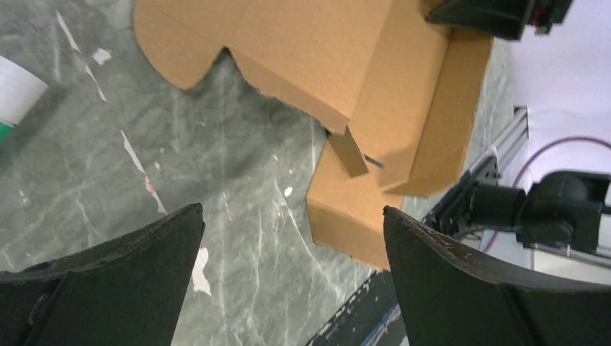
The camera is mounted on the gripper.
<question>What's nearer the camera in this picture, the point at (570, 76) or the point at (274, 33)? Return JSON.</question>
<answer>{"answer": "point at (274, 33)"}</answer>
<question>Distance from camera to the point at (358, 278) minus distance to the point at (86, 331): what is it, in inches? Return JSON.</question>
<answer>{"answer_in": 9.3}</answer>
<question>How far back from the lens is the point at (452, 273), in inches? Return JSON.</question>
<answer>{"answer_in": 3.2}</answer>
